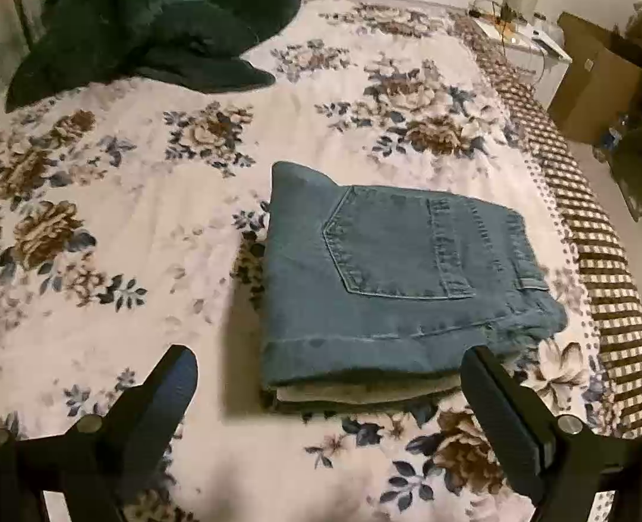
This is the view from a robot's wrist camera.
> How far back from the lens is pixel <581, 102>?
1283 millimetres
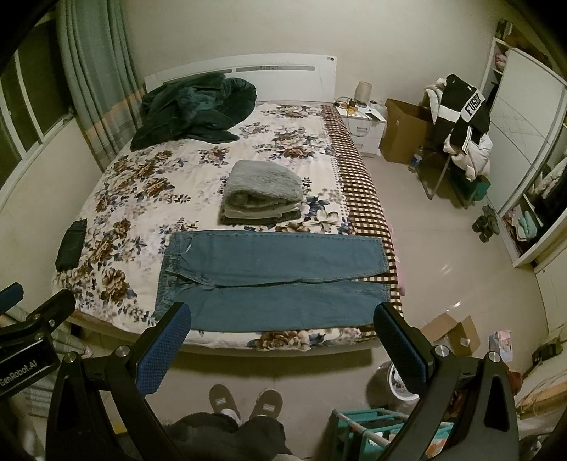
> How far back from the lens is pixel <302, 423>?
819 millimetres
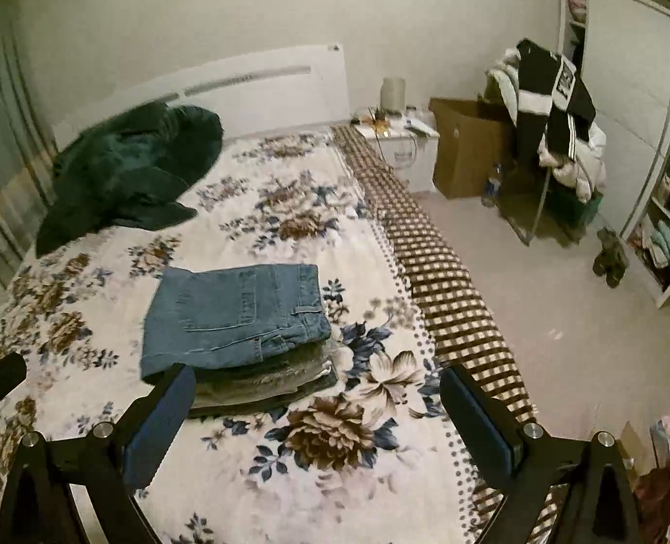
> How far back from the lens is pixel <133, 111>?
987 millimetres
